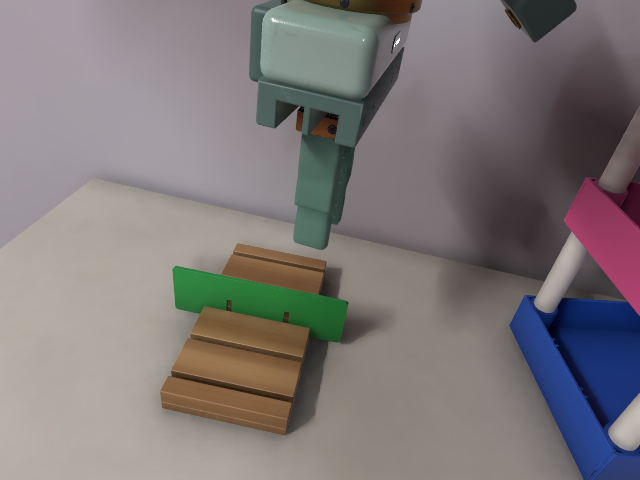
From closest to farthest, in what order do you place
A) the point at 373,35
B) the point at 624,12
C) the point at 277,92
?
the point at 373,35 → the point at 277,92 → the point at 624,12

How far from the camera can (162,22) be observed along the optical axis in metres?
0.457

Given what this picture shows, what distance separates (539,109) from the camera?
427 millimetres

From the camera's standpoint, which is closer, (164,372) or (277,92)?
(277,92)

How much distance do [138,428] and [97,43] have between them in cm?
38.2

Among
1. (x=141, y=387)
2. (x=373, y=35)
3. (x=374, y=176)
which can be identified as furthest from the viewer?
(x=374, y=176)

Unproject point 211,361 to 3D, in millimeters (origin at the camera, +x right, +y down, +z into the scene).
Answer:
(-80, 89, 347)

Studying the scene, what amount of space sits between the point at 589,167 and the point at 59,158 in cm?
58.9

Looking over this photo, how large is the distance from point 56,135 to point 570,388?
0.589 metres

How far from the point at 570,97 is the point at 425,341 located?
0.250 m

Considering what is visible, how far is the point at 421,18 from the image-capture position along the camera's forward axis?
0.406m

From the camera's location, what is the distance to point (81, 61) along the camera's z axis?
499 millimetres

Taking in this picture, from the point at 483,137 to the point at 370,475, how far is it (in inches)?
12.38

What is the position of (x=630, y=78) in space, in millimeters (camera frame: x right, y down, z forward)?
(261, -136, 398)

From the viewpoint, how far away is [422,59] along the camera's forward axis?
1.393ft

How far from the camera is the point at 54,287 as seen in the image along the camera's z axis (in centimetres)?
41.4

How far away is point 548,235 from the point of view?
1.624ft

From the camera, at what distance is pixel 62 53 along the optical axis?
498 mm

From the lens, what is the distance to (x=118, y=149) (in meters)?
0.552

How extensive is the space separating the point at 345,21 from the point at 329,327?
0.255 meters

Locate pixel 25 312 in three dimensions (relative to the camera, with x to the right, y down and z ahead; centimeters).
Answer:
(-24.2, 6.0, 38.8)

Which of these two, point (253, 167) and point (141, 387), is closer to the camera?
point (141, 387)

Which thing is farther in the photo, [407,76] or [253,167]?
[253,167]
